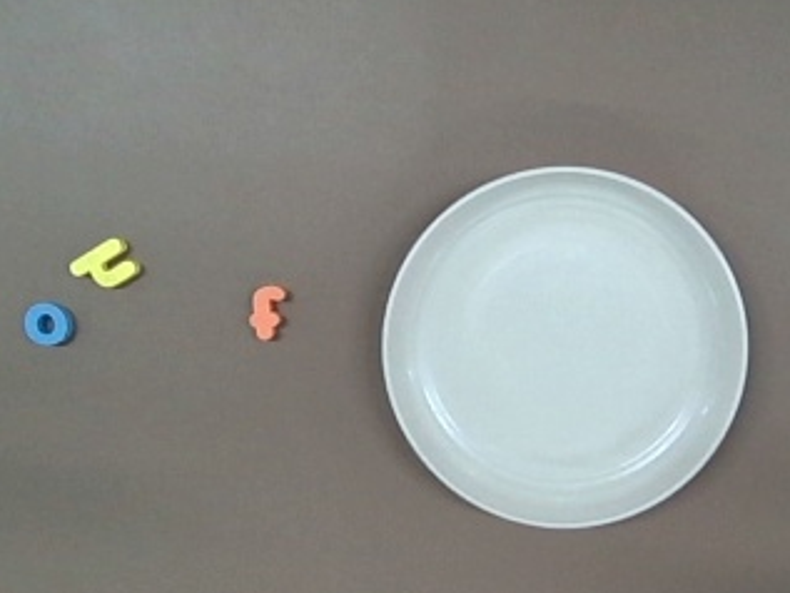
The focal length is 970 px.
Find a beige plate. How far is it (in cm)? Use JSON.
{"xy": [566, 347], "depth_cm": 54.3}
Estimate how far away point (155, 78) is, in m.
0.531
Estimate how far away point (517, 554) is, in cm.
57.0
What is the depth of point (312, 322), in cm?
55.1
